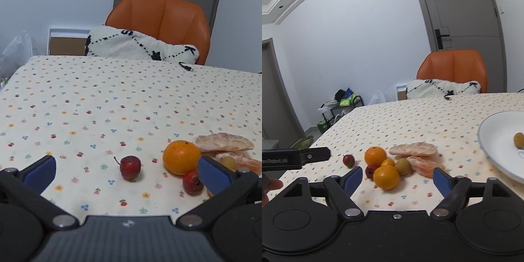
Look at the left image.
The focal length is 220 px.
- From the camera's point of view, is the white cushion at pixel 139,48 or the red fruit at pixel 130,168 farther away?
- The white cushion.
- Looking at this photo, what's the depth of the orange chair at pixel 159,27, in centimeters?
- 99 cm.
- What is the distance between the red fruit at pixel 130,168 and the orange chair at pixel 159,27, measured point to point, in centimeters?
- 90 cm.
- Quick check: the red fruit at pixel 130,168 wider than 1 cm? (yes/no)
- Yes.
